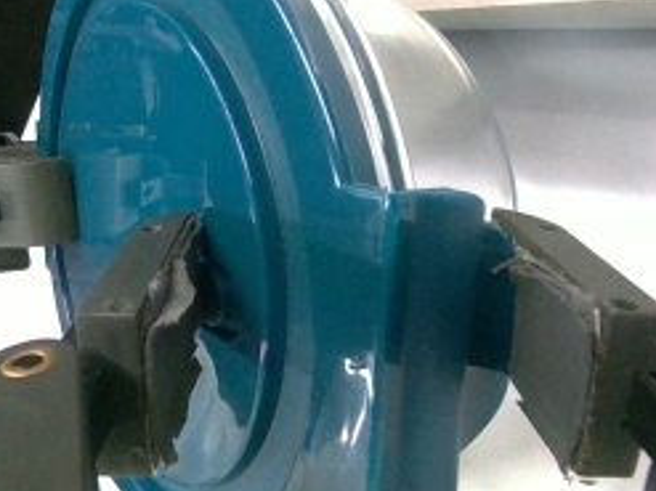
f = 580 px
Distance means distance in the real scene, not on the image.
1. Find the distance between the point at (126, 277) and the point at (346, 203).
Roughly 3.1 cm.
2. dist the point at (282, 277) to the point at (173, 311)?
Roughly 1.6 cm.
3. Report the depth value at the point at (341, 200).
Roughly 7.2 cm.
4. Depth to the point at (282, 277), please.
Roughly 8.4 cm.
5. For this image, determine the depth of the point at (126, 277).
Roughly 7.5 cm.
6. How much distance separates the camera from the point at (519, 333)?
Roughly 8.3 cm.
